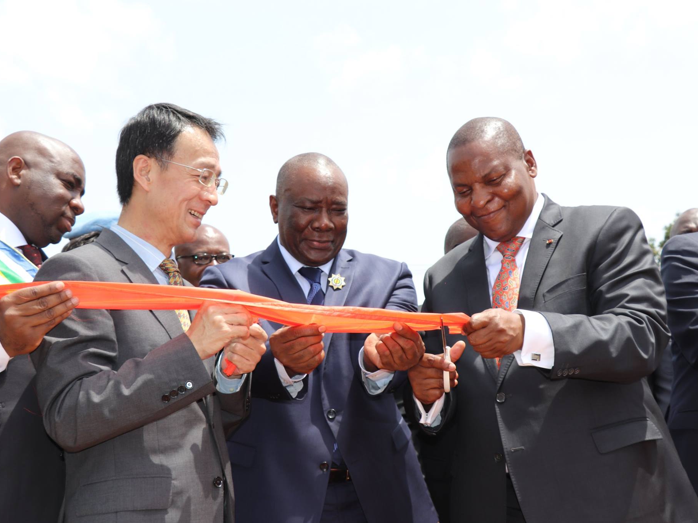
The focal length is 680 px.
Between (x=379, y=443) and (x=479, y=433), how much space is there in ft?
2.24

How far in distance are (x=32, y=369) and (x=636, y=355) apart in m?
3.53

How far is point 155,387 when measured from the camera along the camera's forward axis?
10.5 feet

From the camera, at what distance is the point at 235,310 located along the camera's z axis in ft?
11.5

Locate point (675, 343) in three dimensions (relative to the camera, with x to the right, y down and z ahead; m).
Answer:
(2.50, 0.63, 5.20)

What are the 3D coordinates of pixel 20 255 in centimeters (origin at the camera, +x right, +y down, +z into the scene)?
(-219, -4, 454)

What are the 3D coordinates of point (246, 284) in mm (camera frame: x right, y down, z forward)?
(-730, 166, 4834)

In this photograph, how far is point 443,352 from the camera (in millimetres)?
4116

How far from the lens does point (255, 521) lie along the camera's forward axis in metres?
4.17

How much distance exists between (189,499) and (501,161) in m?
2.93

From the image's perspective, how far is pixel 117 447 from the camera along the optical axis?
3313 mm

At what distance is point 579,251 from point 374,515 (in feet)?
6.90

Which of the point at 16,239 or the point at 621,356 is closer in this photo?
the point at 621,356

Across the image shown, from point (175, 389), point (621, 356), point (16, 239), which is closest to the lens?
point (175, 389)

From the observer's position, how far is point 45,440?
3.97m

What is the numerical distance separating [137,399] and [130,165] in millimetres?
1545

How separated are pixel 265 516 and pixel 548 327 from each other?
205cm

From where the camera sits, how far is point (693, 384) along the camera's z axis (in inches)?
196

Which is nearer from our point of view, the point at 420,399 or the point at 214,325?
the point at 214,325

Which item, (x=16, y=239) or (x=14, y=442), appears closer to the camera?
(x=14, y=442)

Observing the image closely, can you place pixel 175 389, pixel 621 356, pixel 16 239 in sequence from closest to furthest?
1. pixel 175 389
2. pixel 621 356
3. pixel 16 239

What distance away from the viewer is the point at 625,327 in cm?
387

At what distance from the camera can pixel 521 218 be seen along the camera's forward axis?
184 inches
